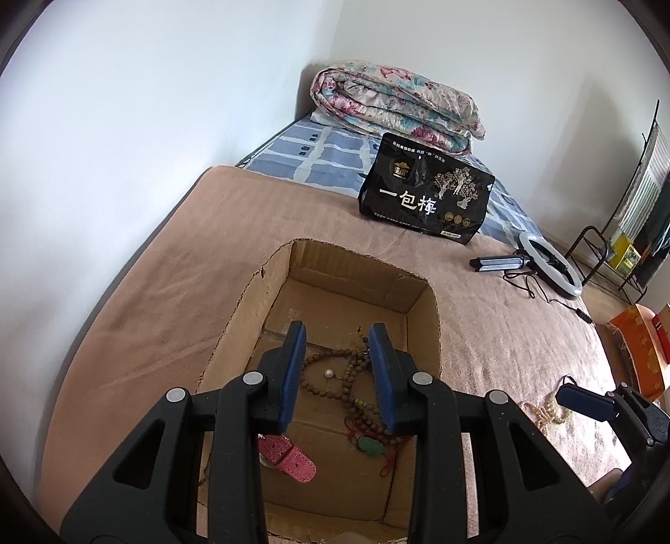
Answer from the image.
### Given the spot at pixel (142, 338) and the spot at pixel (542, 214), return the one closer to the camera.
spot at pixel (142, 338)

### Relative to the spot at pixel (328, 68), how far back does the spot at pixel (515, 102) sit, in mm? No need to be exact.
309

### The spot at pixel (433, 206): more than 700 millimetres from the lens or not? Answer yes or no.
no

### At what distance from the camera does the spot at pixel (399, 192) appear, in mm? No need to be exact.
416

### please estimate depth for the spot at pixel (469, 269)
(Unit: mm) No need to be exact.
423

